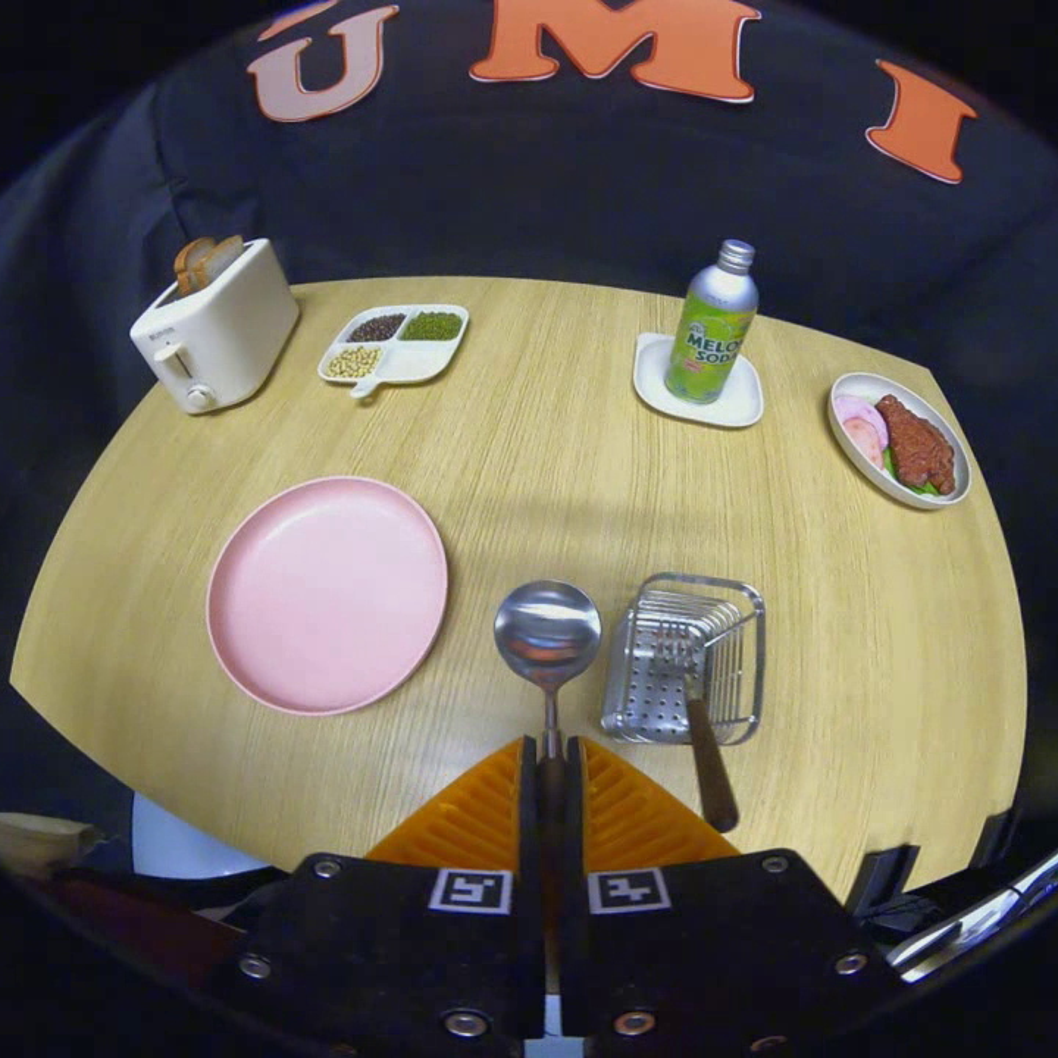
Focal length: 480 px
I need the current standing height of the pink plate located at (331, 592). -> 0.7 inches
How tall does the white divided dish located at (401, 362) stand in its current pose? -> 0.9 inches
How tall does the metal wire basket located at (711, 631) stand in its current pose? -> 1.3 inches
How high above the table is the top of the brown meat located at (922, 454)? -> 1.7 inches
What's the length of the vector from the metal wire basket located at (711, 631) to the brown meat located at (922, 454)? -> 13.2 inches
